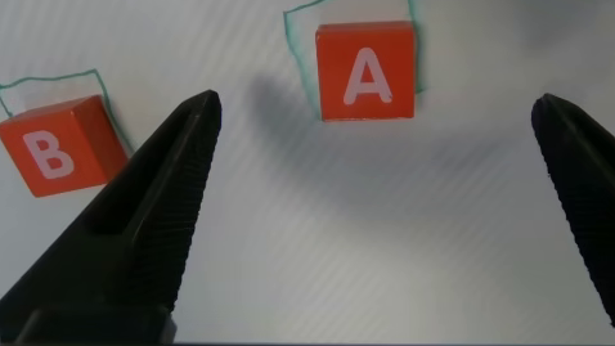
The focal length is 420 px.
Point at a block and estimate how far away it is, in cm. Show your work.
Location: (63, 148)
Edge pixels: (18, 168), (111, 127)
Apparent size = sqrt((111 - 18)**2 + (168 - 127)**2) = 102 px
True size ~ 3.3 cm
Depth = focal length * true size / apparent size = 420 * 3.3 / 102 = 13.6 cm
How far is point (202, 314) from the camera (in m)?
0.183
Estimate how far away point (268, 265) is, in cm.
17.2
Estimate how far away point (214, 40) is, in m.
0.139
